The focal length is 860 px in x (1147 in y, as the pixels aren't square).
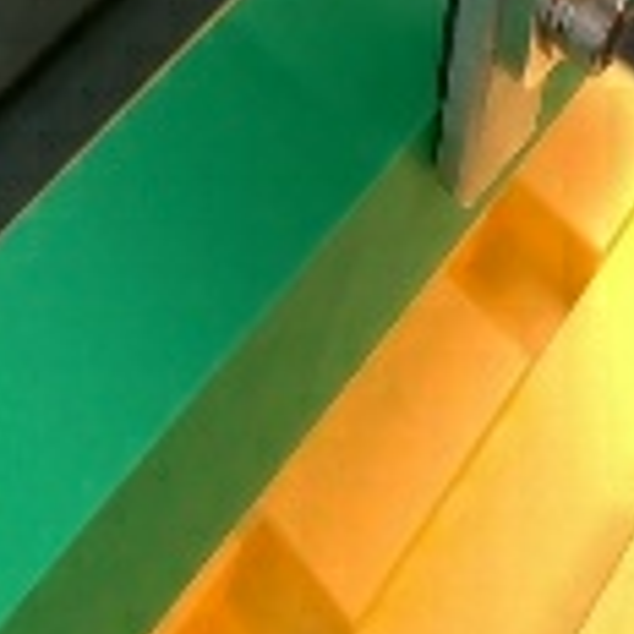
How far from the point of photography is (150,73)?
33.7 cm

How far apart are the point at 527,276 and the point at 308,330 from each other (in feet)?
0.487

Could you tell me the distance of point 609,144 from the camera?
252mm

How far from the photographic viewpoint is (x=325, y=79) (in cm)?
13.3

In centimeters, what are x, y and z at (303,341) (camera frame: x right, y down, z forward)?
(-0.2, 0.3, 13.1)

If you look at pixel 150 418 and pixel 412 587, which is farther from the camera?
pixel 412 587

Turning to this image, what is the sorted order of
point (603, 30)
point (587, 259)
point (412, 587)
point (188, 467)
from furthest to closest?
point (587, 259)
point (412, 587)
point (188, 467)
point (603, 30)

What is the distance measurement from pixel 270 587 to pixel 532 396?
8.1 centimetres

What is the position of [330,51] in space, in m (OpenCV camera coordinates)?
(0.002, -0.032, 0.135)

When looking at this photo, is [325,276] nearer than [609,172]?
Yes

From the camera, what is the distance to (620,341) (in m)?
0.239

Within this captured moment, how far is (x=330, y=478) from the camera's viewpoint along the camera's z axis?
221 millimetres

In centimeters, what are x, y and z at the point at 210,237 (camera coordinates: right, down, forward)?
(-1.5, -0.9, 12.3)

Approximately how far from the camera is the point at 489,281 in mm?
263

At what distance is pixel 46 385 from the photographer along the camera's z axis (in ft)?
0.377

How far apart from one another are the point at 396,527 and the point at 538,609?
3.9cm

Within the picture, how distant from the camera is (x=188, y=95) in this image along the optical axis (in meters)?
0.132

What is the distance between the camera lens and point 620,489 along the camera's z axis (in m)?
0.225

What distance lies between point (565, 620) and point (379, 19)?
132 mm

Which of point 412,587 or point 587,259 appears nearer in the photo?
point 412,587

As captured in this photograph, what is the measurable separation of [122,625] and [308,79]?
0.068 m

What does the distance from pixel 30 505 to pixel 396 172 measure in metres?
0.061

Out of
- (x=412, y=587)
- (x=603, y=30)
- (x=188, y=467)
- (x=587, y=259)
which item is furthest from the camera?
(x=587, y=259)
